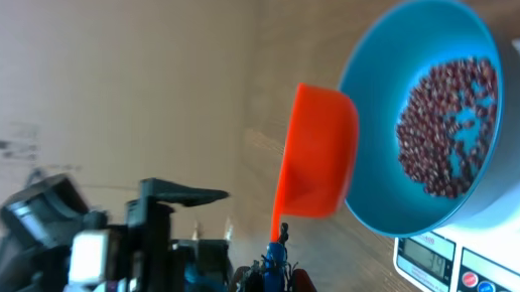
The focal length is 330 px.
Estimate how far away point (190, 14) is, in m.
0.85
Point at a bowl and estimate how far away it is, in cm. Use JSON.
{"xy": [431, 31], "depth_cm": 25.1}
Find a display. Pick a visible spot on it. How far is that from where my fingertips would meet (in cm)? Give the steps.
Where the fingertips would meet: at (281, 285), depth ≈ 9.5 cm
Display: at (416, 252), depth ≈ 31.3 cm
Ahead = object depth − fingertip depth = 31.3 − 9.5 = 21.8 cm
Right of the fingertips ≈ 12.9 cm
Down from the fingertips ≈ 4.8 cm
Total distance = √(ahead² + right² + down²) = √(21.8² + 12.9² + 4.8²) = 25.8 cm
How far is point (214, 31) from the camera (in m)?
0.89
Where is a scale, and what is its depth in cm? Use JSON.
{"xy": [499, 264], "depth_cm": 23.6}
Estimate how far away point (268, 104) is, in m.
0.80
